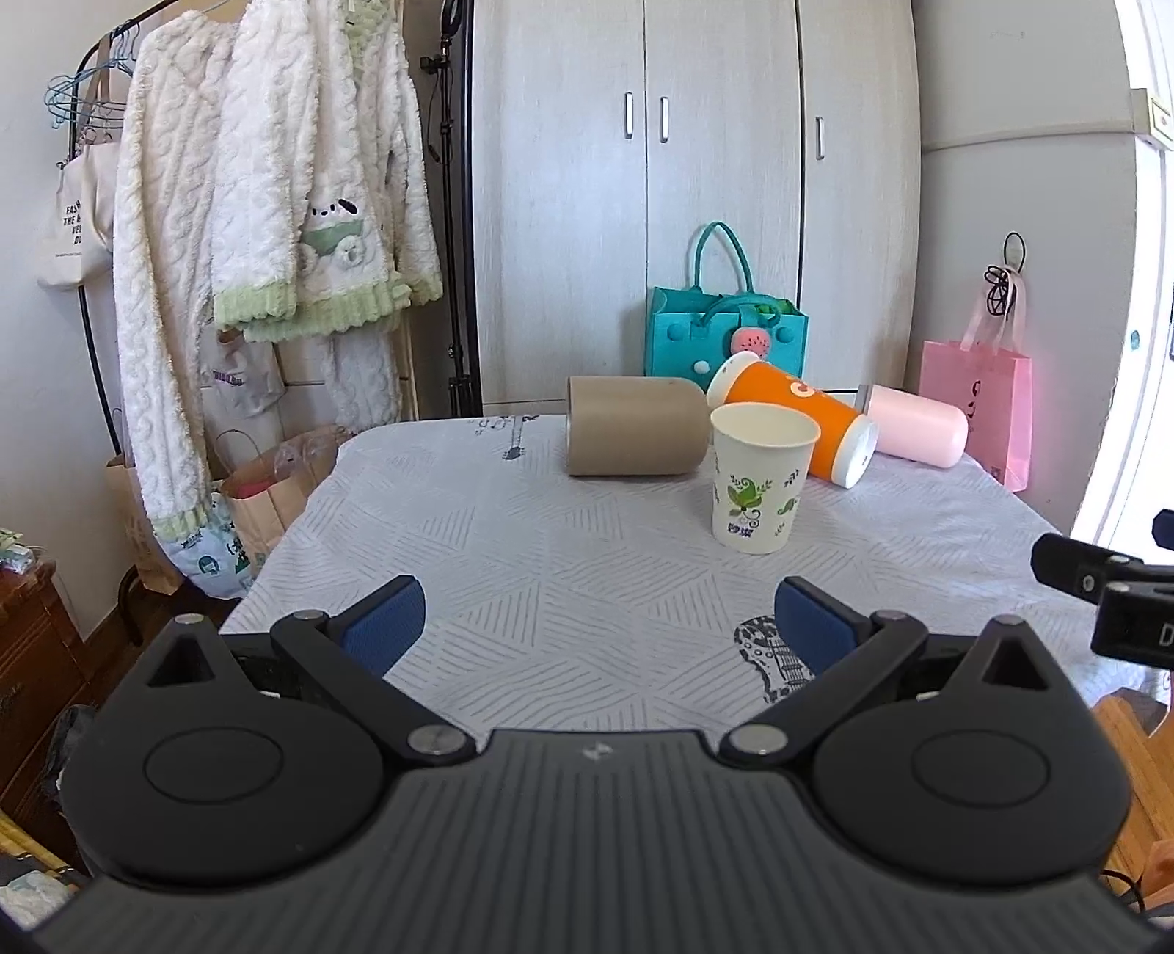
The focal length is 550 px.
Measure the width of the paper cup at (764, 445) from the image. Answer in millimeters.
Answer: 55 mm
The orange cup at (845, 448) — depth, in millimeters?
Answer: 389 mm
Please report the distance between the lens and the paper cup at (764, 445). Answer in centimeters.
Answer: 29.2 cm
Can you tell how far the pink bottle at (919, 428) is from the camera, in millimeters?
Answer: 440 mm
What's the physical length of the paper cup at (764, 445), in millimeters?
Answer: 98 mm
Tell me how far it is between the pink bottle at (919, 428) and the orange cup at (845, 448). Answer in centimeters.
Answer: 11.9 cm
